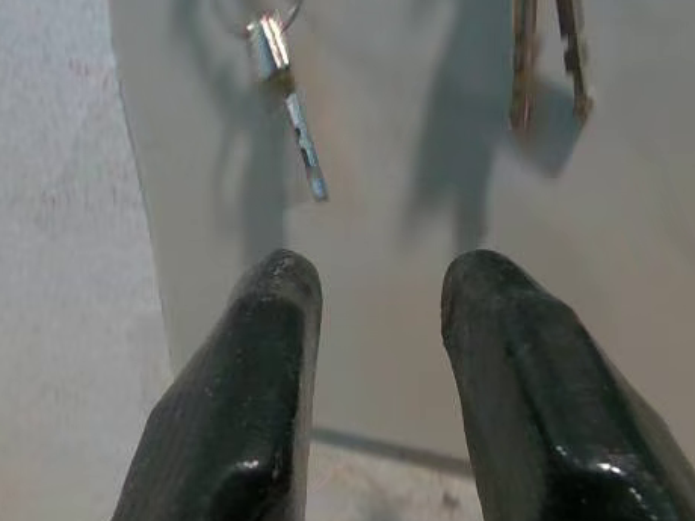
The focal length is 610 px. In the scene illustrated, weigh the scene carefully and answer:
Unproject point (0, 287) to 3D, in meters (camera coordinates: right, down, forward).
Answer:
(-0.140, 0.011, 0.241)

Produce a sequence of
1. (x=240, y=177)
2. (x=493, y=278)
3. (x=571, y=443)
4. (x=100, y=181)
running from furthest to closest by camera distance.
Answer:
(x=100, y=181) → (x=240, y=177) → (x=493, y=278) → (x=571, y=443)

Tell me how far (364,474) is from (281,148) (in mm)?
103

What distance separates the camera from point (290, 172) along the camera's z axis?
0.161 meters

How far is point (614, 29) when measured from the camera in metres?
0.118

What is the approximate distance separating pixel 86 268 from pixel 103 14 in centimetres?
8.8

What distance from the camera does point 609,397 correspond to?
65 millimetres

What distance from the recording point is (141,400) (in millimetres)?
226

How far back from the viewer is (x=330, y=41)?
0.144 m

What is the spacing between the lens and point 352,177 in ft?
0.505

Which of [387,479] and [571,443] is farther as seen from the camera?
[387,479]

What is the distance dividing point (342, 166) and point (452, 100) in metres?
0.033

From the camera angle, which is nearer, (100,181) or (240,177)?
(240,177)

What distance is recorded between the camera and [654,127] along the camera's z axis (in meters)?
0.121

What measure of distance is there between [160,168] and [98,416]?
116 mm

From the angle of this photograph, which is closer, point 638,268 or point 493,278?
point 493,278

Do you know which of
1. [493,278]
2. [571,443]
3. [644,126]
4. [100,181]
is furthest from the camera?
[100,181]

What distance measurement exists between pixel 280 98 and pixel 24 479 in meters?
0.236

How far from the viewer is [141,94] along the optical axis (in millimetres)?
175

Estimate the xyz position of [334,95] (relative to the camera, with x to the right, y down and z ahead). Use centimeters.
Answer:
(-0.3, -4.0, 14.8)

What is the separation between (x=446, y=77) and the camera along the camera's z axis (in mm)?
135

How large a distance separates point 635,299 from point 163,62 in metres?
0.135

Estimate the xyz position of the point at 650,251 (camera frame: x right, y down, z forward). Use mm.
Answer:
(64, -2, 130)
